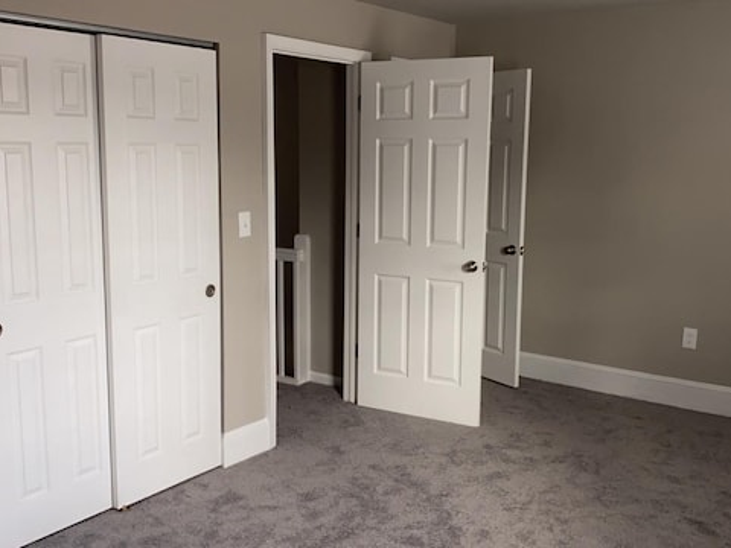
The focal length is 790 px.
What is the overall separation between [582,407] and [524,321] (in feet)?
2.58

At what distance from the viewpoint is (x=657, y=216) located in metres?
4.60

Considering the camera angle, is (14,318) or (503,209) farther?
(503,209)

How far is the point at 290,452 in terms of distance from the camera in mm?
3939

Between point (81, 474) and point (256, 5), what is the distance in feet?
7.20

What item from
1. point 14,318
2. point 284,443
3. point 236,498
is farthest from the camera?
point 284,443

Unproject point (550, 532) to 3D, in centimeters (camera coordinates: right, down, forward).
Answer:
(74, 103, 314)

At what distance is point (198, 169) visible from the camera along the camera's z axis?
346 centimetres

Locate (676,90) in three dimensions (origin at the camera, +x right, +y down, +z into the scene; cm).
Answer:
(176, -104, 446)

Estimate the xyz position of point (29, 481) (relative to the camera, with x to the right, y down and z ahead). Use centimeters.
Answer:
(-126, 78, 296)

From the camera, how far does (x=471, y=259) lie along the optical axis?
4192 millimetres

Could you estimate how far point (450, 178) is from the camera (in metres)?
4.19

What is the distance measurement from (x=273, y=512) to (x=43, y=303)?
126 cm

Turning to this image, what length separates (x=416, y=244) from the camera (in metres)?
4.34

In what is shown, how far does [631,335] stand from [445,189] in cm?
156

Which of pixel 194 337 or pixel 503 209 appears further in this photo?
pixel 503 209

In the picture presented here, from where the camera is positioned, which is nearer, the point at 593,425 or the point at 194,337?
the point at 194,337

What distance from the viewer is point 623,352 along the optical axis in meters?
4.84

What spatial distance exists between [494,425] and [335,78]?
2.22 m

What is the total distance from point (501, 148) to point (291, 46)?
5.24ft

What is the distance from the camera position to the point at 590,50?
186 inches

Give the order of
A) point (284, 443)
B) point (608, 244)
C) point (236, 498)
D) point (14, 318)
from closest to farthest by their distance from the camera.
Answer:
point (14, 318), point (236, 498), point (284, 443), point (608, 244)

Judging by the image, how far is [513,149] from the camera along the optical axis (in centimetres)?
475
